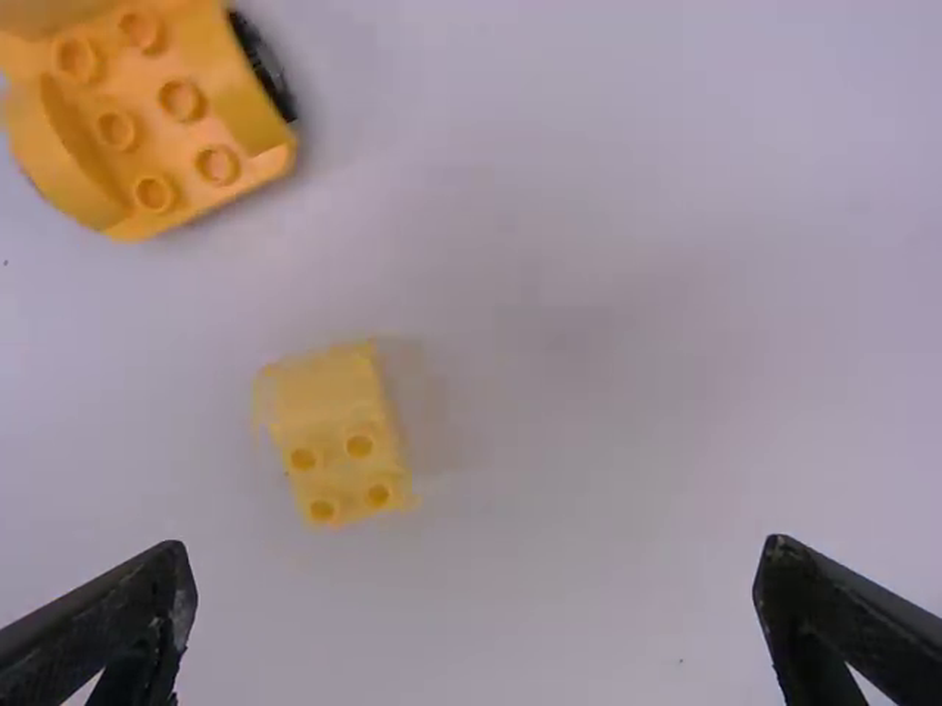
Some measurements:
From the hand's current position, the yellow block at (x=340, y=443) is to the left.
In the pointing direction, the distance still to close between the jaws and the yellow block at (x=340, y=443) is 63 mm.
